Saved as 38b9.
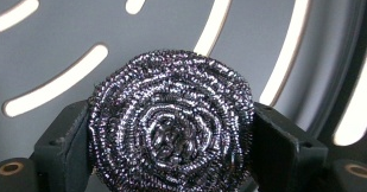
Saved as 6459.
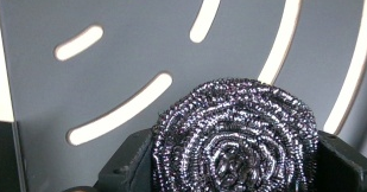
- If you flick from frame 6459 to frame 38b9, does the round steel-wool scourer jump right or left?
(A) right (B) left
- (B) left
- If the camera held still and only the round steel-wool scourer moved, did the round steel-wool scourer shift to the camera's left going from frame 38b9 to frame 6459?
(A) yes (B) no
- (B) no
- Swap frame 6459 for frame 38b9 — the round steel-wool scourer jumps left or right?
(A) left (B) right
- (A) left
